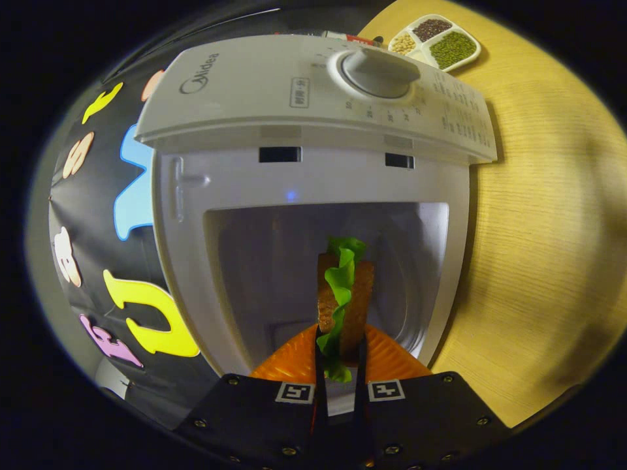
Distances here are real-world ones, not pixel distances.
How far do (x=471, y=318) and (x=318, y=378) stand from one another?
0.20 meters

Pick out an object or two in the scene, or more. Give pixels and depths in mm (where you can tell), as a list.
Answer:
- microwave (309, 111): 72 mm
- sandwich (343, 294): 107 mm
- table (544, 260)

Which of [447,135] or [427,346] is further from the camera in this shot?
[427,346]

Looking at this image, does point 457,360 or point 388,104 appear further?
point 457,360

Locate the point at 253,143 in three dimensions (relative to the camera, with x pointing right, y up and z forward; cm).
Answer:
(-3.1, 5.0, 9.0)

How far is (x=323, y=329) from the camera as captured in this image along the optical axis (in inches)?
4.31

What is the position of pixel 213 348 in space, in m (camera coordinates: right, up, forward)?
(-0.072, -0.087, 0.112)

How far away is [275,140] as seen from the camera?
9.0cm

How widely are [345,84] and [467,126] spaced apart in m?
0.09

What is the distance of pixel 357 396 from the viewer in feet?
0.18

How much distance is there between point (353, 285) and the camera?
11.1cm

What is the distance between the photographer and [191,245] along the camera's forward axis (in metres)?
0.10

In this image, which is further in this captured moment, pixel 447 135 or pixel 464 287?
pixel 464 287

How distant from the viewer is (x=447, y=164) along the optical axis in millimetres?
128

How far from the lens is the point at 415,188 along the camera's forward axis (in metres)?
0.13

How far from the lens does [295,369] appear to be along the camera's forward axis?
0.257 ft

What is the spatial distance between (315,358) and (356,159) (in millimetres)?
123

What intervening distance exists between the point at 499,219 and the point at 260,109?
204mm
